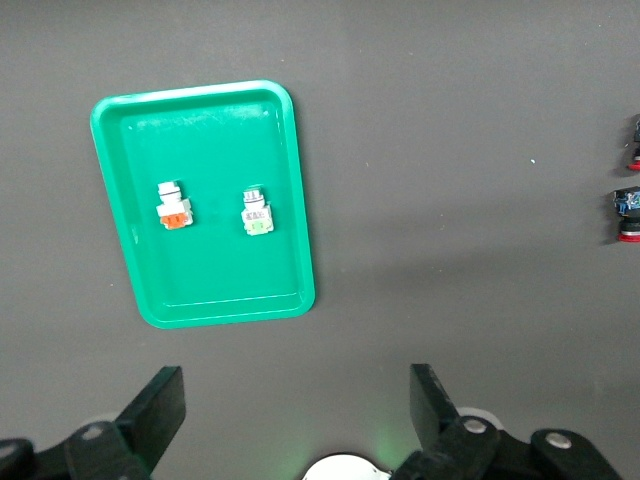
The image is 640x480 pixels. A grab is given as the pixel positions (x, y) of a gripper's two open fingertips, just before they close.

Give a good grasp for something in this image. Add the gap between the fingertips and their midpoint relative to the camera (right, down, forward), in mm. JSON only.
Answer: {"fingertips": [[155, 207], [196, 199]], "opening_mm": 61, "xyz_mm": [-210, -58, 551]}

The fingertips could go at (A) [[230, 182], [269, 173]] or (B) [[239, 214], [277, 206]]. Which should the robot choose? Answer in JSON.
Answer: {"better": "B", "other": "misses"}

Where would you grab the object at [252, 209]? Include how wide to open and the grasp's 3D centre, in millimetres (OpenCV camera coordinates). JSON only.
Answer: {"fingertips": [[237, 213], [278, 205]], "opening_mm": 59, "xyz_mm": [-93, -50, 554]}

